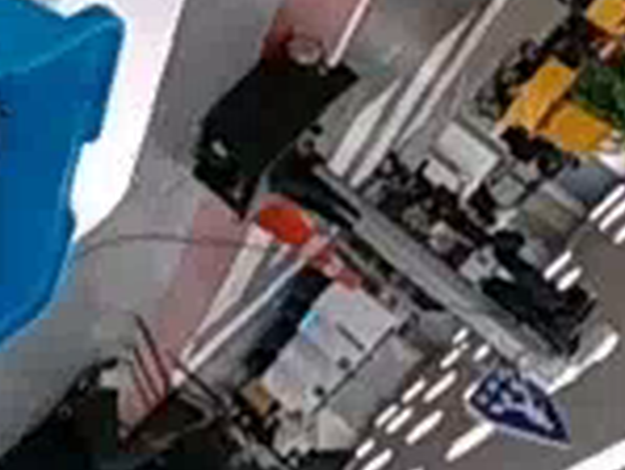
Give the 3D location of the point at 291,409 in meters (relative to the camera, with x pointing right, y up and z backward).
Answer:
(-0.256, -1.701, -9.375)

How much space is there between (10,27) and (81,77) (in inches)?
2.62

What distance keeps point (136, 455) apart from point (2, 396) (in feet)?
2.637

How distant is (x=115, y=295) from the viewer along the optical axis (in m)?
4.195

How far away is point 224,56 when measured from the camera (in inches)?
125.09

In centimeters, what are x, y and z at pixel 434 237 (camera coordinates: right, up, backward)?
(44.2, 0.1, -374.0)

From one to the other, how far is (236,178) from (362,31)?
51.27 inches

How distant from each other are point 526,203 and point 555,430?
251.11 inches

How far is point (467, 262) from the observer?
3.622 metres

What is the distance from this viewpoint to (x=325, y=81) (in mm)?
3524

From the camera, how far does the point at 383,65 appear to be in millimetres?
5234

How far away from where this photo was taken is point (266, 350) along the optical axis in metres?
9.457

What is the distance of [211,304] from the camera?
20.403 feet

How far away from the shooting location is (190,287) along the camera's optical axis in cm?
541.0

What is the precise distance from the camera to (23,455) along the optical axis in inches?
177.41

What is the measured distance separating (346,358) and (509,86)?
3.000 m

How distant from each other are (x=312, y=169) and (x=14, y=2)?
3.161m

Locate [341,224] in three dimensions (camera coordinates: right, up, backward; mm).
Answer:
(94, 45, -3578)
